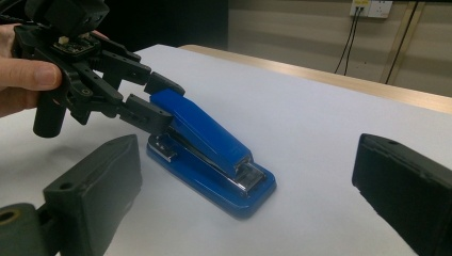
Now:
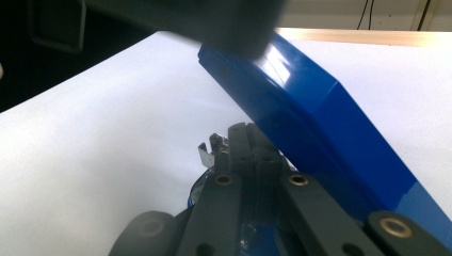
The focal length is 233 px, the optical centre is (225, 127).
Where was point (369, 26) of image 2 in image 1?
[347, 68]
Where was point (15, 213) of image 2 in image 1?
[39, 144]
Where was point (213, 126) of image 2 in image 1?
hidden
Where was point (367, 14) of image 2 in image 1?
[345, 58]
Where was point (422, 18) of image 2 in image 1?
[391, 69]
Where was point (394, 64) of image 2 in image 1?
[303, 92]
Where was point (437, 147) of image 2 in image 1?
[295, 136]
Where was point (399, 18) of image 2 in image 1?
[372, 66]
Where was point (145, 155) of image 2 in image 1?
hidden
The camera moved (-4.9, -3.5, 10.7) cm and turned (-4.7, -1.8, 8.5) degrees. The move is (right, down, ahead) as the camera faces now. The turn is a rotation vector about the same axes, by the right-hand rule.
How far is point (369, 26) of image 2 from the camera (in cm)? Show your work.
In image 1: (347, 68)
Lens distortion: small
Corrected for the turn = (347, 68) rotated by (4.7, 1.8, -8.5) degrees = (348, 27)
Shift in x = 348 - 369 = -21 px
Pixels from centre = 348 - 225 = 123 px
Depth = (focal length * move right - pixels from centre * move ahead) / shift = (233 * (-4.9) - 123 * 10.7) / (-21) = (-1141.7 - 1316.1) / (-21) = -2457.8 / (-21) = 117.0 cm
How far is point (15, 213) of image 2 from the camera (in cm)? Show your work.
In image 1: (39, 144)
Lens distortion: small
Corrected for the turn = (39, 144) rotated by (4.7, 1.8, -8.5) degrees = (55, 151)
Shift in y = 151 - 213 = -62 px
Pixels from centre = 151 - 127 = 24 px
Depth = (focal length * move down - pixels from centre * move ahead) / shift = (233 * (-3.5) - 24 * 10.7) / (-62) = (-815.5 - 256.8) / (-62) = -1072.3 / (-62) = 17.3 cm
